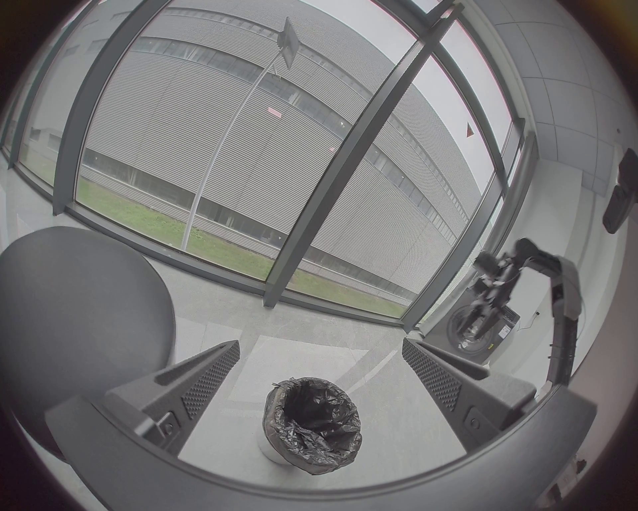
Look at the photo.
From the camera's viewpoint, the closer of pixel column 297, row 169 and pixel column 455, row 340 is pixel column 297, row 169.
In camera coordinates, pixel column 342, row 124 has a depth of 28.1 inches.
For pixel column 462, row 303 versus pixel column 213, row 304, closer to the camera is pixel column 213, row 304.
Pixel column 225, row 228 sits 31.5 inches from the camera.
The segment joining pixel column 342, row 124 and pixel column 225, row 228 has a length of 31.1 inches.
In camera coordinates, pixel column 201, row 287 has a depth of 29.1 inches.
